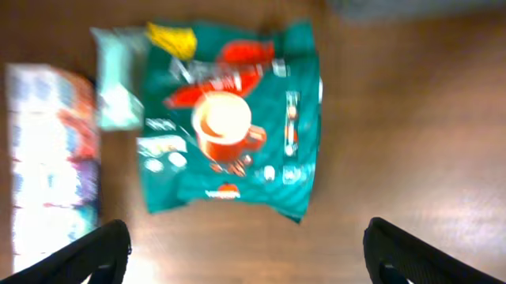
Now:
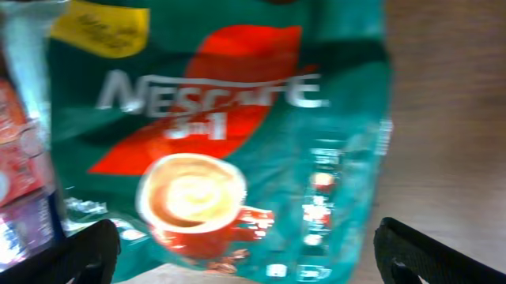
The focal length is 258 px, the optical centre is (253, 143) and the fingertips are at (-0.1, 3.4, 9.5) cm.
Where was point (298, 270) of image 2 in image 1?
[282, 173]
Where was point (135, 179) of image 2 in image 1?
[189, 109]
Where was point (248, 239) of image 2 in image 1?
[252, 149]
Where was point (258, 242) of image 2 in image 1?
[257, 152]
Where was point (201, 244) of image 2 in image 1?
[226, 152]
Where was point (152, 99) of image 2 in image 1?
[199, 72]
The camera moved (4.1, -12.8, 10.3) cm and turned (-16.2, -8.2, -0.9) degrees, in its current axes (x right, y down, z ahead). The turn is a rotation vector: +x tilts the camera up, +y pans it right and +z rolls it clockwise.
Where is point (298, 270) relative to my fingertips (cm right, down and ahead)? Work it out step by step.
Match in image 1: (282, 173)
Lens distortion: small
With the camera's turn undone = (282, 173) rotated by (16.2, 8.2, 0.9) degrees = (321, 100)
Parallax in y = 100 - 270 = -170 px
Pixels from centre = 100 - 143 = -43 px
Depth = (focal length * move down - pixels from centre * move ahead) / parallax = (258 * (-12.8) - (-43) * 10.3) / (-170) = (-3302.4 - (-442.9)) / (-170) = -2859.5 / (-170) = 16.8 cm
Right of the camera = (x - centre x) * depth / focal length = (298 - 253) * 16.8 / 258 = 2.9 cm
Down from the camera = (y - centre y) * depth / focal length = (270 - 143) * 16.8 / 258 = 8.3 cm
Offset = (right, down, depth) - fingertips = (2.9, 8.3, 16.8) - (-0.1, 3.4, 9.5) = (3.0, 4.9, 7.3) cm
Would closing now pinch that exact spot? no
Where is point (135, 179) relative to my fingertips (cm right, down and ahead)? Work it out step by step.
Match in image 1: (189, 109)
Lens distortion: small
With the camera's turn undone = (189, 109) rotated by (16.2, 8.2, 0.9) degrees = (225, 31)
Parallax in y = 31 - 179 = -148 px
Pixels from centre = 31 - 143 = -112 px
Depth = (focal length * move down - pixels from centre * move ahead) / parallax = (258 * (-12.8) - (-112) * 10.3) / (-148) = (-3302.4 - (-1153.6)) / (-148) = -2148.8 / (-148) = 14.5 cm
Right of the camera = (x - centre x) * depth / focal length = (135 - 253) * 14.5 / 258 = -6.6 cm
Down from the camera = (y - centre y) * depth / focal length = (179 - 143) * 14.5 / 258 = 2.0 cm
Offset = (right, down, depth) - fingertips = (-6.6, 2.0, 14.5) - (-0.1, 3.4, 9.5) = (-6.5, -1.4, 5.0) cm
Would closing now pinch that exact spot? no
